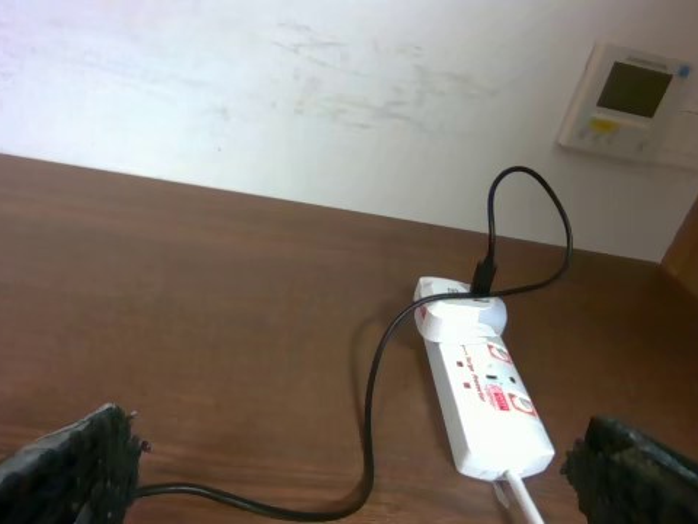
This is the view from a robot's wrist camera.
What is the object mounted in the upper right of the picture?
A white wall control unit

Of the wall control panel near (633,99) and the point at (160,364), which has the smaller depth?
point at (160,364)

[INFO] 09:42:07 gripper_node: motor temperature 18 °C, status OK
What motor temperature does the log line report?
18 °C

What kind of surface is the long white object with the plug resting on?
It is resting on a brown, wood-look surface.

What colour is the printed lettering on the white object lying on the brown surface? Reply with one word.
Red

